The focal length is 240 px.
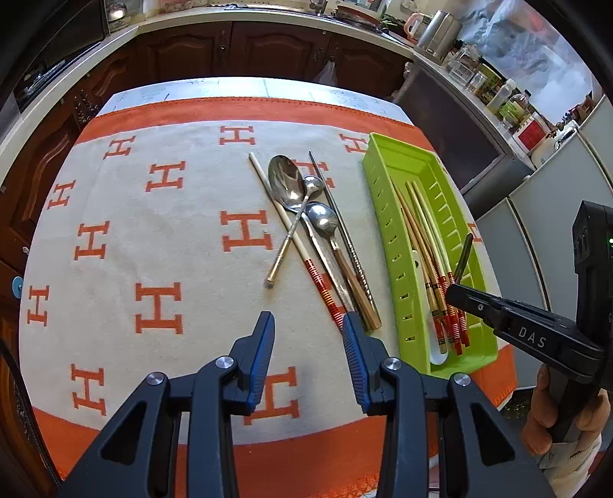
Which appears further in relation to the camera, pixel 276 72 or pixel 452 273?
pixel 276 72

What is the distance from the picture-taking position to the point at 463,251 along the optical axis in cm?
23.4

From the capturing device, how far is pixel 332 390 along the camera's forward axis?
180 millimetres

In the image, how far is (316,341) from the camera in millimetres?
195

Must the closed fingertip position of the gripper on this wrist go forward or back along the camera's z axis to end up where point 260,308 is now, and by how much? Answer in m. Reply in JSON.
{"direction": "forward", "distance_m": 0.065}

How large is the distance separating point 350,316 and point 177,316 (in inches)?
5.69

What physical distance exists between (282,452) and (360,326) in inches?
5.65

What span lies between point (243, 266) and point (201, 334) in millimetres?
71

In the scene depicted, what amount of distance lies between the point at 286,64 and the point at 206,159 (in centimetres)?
76.7

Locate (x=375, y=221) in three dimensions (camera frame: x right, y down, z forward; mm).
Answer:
(83, -45, 266)

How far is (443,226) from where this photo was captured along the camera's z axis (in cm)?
28.2

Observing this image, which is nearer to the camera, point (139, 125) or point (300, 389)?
point (300, 389)

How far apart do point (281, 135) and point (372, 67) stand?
829 millimetres

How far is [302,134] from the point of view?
11.91 inches

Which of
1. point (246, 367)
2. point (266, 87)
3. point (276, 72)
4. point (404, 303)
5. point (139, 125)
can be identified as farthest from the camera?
point (276, 72)

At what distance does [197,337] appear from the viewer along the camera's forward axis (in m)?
0.17

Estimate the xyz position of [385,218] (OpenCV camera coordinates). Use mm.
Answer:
(89, -46, 247)

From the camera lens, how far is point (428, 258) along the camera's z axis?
0.24m

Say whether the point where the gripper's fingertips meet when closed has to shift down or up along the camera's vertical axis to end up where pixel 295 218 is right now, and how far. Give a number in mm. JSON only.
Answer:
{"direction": "up", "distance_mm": 77}

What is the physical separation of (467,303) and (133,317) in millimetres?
283

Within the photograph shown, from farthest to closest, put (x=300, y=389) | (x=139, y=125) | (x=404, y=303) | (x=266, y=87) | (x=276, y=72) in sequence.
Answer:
(x=276, y=72) → (x=266, y=87) → (x=139, y=125) → (x=404, y=303) → (x=300, y=389)

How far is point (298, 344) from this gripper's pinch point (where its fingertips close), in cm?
7.1

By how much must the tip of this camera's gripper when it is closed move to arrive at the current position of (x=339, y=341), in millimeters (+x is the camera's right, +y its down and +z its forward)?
(31, 37, 70)

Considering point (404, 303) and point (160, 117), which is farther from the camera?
point (160, 117)

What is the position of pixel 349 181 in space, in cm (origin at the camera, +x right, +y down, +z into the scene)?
(5.7, -10.1, 28.4)

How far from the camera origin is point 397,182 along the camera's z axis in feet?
1.00

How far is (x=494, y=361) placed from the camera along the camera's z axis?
174 millimetres
